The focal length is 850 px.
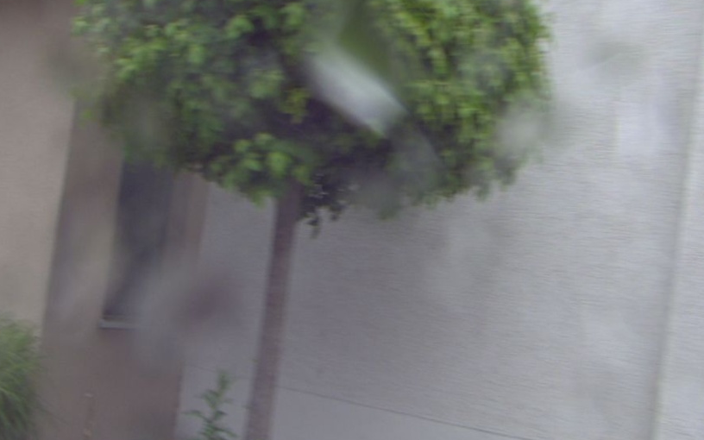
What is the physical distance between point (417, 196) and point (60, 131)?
273 cm

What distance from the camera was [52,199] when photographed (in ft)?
18.6

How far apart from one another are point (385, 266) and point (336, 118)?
2.07 meters

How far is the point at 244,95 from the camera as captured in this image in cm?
389

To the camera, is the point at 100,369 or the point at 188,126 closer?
the point at 188,126

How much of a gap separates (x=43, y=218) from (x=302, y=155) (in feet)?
8.23

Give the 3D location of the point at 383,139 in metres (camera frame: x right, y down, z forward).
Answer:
(0.14, -0.35, 3.94)

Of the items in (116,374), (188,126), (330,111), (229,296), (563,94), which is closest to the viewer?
(188,126)

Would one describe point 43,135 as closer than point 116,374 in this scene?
Yes

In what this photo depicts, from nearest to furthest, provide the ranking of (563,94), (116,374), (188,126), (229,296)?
(188,126) → (563,94) → (116,374) → (229,296)

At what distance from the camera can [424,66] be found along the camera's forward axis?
4.00 meters

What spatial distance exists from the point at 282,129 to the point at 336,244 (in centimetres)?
205

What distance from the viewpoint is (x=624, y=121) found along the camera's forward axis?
546 cm

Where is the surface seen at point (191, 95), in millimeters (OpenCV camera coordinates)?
(-730, -539, 3840)

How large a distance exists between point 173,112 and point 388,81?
0.97 m

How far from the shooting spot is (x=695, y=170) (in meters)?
5.09

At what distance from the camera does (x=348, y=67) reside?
372 centimetres

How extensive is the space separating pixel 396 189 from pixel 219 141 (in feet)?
3.17

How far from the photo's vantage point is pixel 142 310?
6651 mm

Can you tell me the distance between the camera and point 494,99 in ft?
14.5

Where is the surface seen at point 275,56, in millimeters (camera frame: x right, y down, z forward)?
(-343, -695, 3825)

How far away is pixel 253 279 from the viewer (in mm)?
6638

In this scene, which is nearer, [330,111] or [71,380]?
[330,111]
